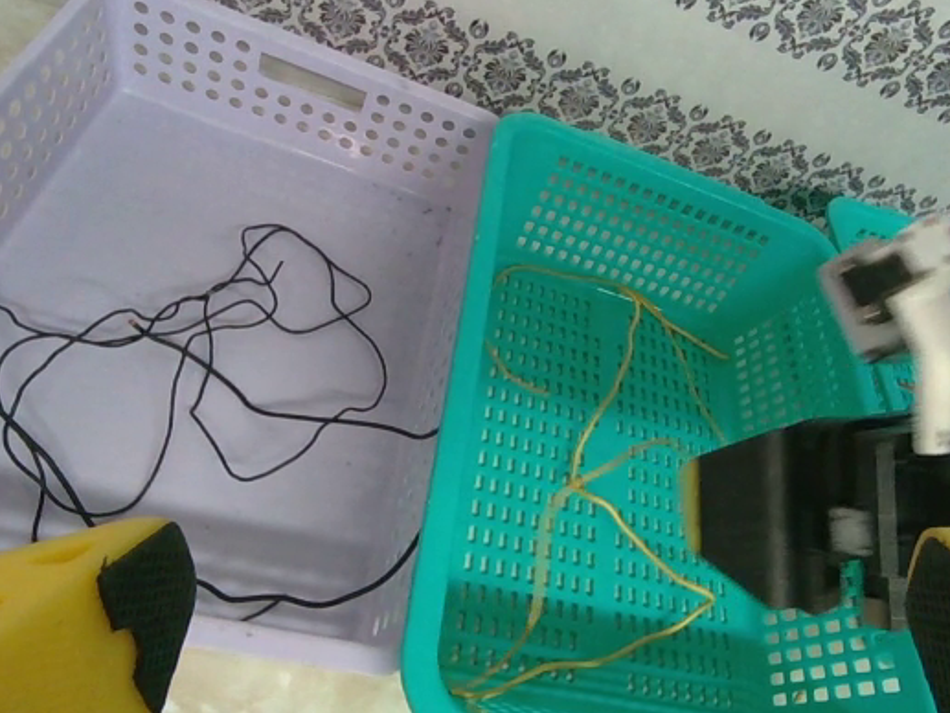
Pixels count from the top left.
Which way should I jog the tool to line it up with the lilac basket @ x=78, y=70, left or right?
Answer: left
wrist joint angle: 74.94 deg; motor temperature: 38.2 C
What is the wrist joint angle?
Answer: 74.94 degrees
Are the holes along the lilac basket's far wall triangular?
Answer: Round
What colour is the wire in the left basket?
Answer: Black
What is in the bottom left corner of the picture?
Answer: It is a yellow and black gripper finger.
